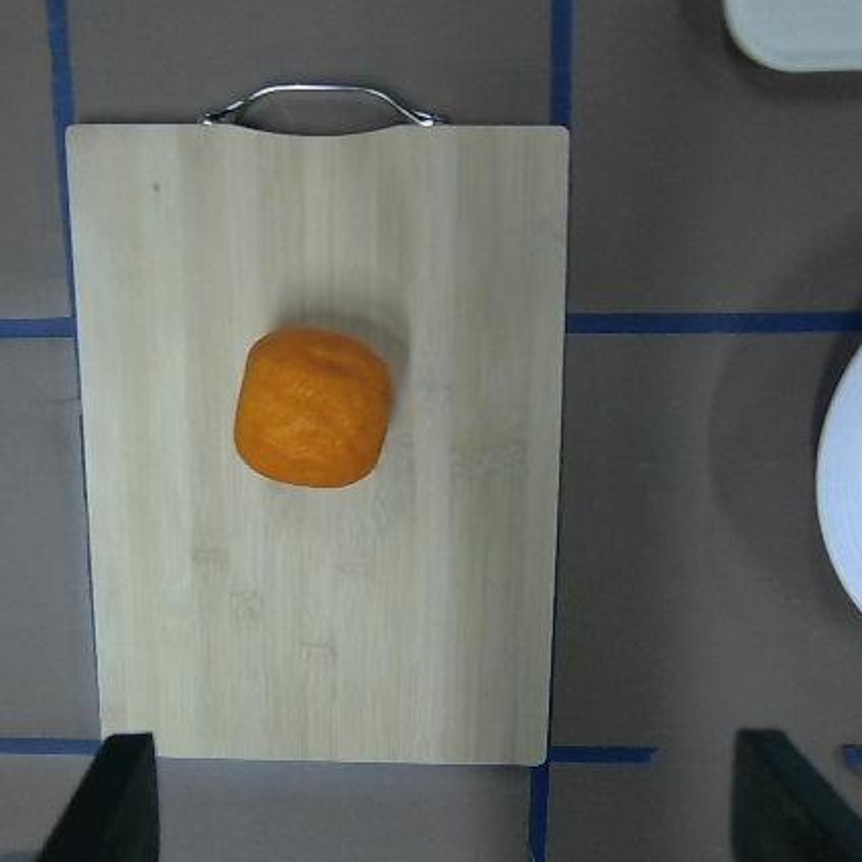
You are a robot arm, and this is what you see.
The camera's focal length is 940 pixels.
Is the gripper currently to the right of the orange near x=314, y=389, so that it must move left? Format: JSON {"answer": true}
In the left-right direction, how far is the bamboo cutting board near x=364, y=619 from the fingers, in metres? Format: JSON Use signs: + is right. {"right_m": -0.012}
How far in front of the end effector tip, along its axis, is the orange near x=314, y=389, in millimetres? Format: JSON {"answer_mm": 243}
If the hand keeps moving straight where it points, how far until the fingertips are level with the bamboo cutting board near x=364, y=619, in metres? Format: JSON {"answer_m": 0.310}
